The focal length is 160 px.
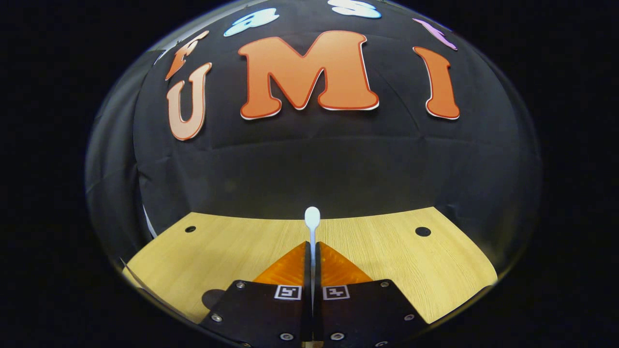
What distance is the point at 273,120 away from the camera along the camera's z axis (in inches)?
14.23

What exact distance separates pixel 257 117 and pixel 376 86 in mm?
319

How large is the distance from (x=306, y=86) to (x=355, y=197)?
37.1 centimetres

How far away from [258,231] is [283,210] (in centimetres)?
11.4

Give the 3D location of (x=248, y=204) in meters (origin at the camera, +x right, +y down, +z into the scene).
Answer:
(-0.215, 0.102, 0.499)

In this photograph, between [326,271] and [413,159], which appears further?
[413,159]

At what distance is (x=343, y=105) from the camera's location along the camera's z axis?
32.8 centimetres

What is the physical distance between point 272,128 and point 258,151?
0.270 ft

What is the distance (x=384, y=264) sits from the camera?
267 millimetres

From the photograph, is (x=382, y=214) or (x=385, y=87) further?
(x=382, y=214)

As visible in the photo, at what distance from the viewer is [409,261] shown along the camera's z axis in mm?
249

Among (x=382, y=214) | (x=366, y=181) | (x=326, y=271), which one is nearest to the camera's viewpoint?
(x=326, y=271)

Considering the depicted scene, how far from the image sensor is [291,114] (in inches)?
13.84

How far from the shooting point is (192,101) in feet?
1.090

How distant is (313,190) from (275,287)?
38.5 centimetres

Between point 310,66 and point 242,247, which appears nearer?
point 310,66

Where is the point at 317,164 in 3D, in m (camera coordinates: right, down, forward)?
(0.019, -0.041, 0.411)

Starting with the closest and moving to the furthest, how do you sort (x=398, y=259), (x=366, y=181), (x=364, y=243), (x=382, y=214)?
(x=398, y=259) → (x=364, y=243) → (x=366, y=181) → (x=382, y=214)

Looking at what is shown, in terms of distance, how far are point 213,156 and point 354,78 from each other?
48.0 centimetres

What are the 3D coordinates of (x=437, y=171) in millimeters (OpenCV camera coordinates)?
(408, -25, 373)

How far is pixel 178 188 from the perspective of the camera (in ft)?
1.544

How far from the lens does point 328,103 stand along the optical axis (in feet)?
1.081

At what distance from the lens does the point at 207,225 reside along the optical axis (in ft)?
1.565
